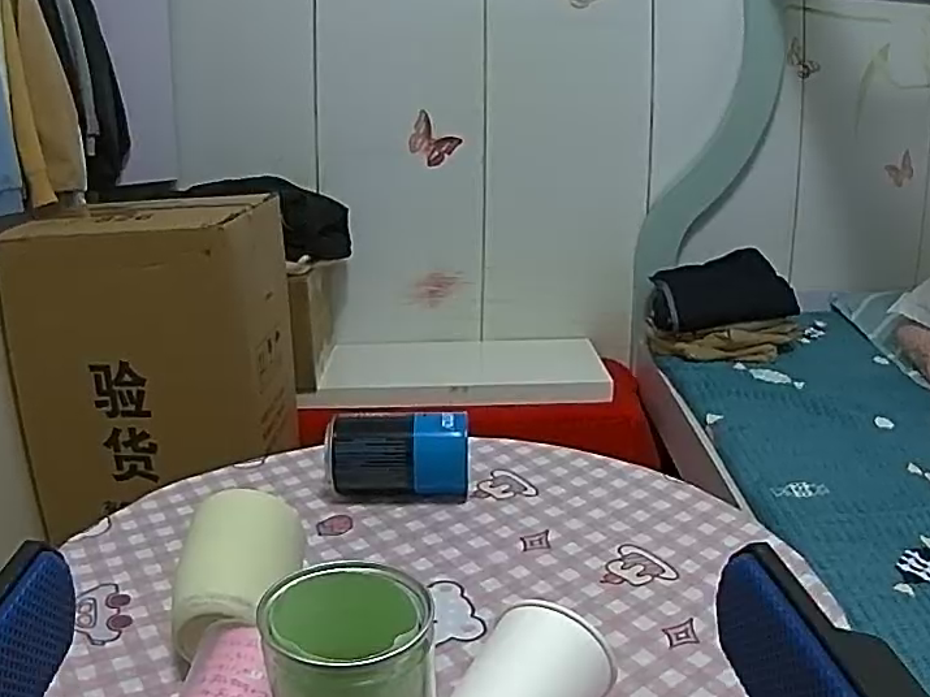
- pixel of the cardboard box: <151, 353>
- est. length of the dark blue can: 11.1 centimetres.
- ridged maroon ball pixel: Not in the image.
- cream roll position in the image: <236, 567>
